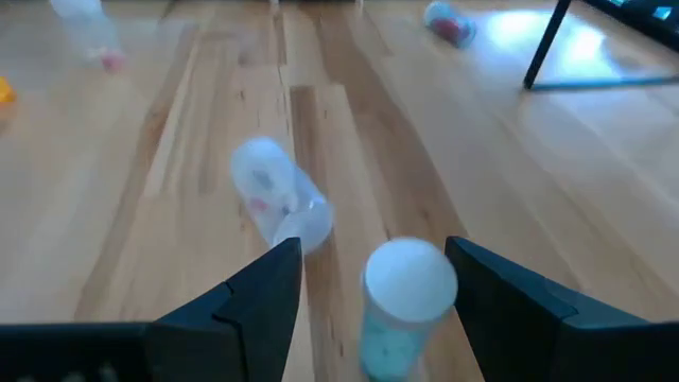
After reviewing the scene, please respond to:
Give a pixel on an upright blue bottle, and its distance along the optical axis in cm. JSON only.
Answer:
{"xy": [403, 302], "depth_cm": 9.1}

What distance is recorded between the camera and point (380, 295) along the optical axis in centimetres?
9.4

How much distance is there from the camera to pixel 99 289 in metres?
0.153

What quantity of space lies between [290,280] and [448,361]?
0.088m

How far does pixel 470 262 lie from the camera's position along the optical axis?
88 mm

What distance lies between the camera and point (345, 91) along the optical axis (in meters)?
0.279

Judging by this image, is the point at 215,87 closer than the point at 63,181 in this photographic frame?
No

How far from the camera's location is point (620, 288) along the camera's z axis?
0.166 metres

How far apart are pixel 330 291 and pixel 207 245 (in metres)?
0.066

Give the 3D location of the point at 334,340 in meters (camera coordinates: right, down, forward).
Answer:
(-0.005, 0.062, 0.142)

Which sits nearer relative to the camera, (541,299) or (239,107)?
(541,299)

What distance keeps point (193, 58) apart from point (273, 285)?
11.67 inches

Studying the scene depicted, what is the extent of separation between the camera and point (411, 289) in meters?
0.094

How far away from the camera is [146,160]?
0.212 metres

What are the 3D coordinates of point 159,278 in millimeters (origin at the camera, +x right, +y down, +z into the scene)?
(-86, 40, 158)

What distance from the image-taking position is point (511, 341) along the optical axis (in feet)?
0.233

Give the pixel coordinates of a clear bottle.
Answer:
[278,196]

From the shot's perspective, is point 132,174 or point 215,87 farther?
point 215,87

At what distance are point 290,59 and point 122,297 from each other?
239mm
